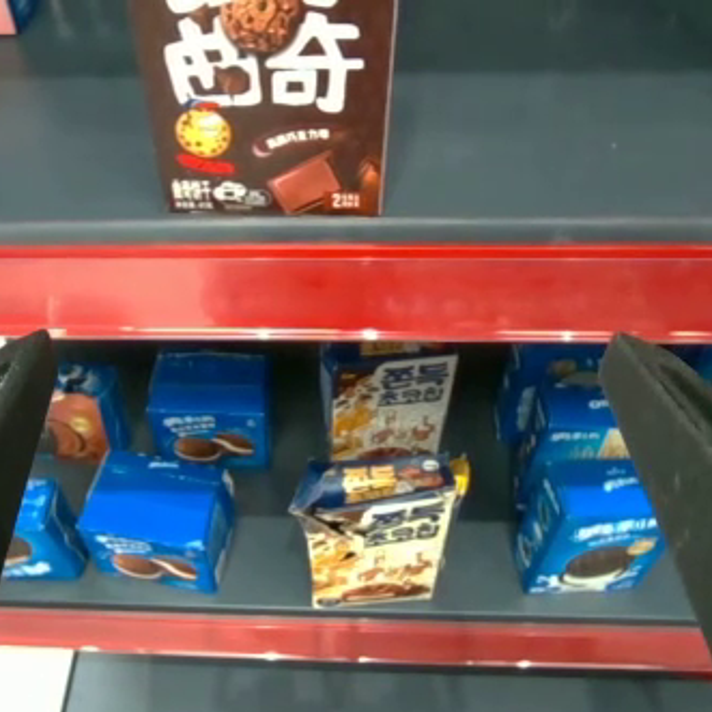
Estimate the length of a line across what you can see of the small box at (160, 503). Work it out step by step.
Physical size: about 9.6 cm
Opposite edges: (145, 578), (170, 460)
Size in pixels = sqrt((170 - 145)^2 + (578 - 460)^2) = 121 px
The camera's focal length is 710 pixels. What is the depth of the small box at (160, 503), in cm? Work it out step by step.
Depth = focal length * physical size / size in pixels = 710 * 9.6 / 121 = 56.3 cm
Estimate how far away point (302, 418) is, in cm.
66.4
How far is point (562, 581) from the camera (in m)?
0.559
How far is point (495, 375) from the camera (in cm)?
68.8
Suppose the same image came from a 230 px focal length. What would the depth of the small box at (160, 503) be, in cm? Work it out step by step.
Depth = focal length * physical size / size in pixels = 230 * 9.6 / 121 = 18.2 cm
